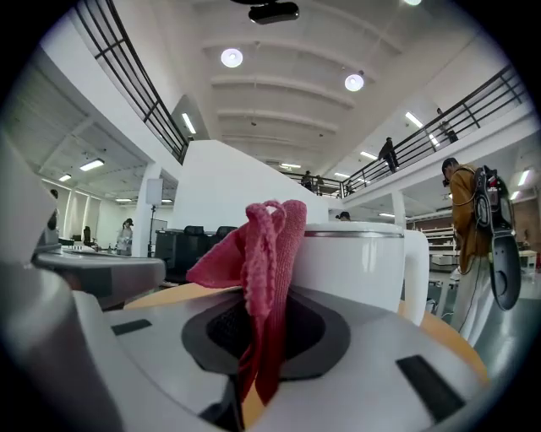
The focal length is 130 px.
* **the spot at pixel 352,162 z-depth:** 4.75 metres.
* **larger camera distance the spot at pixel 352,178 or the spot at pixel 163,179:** The spot at pixel 352,178.
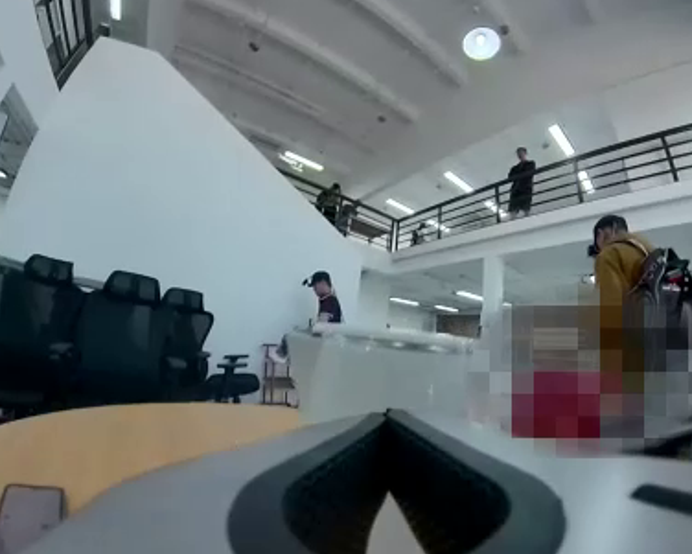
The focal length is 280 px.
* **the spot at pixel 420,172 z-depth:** 5.28 metres.
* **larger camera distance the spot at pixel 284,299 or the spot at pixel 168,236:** The spot at pixel 284,299.
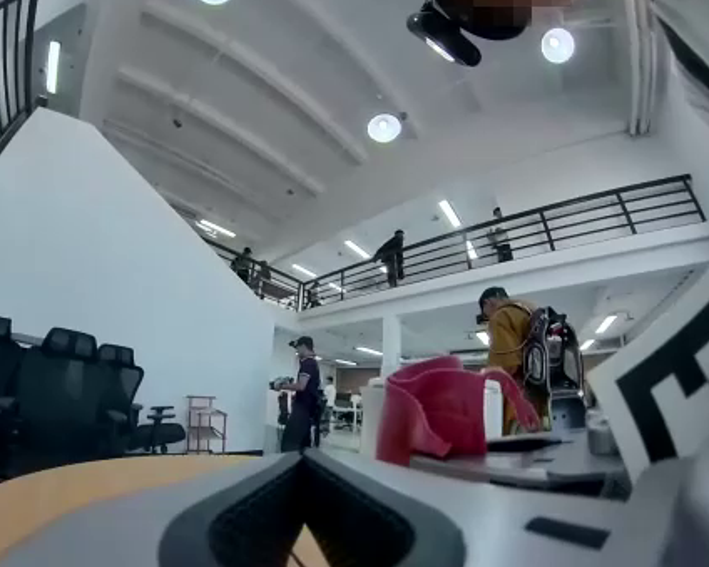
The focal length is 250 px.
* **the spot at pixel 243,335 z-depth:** 2.96 metres.
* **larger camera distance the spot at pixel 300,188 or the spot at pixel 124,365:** The spot at pixel 300,188.
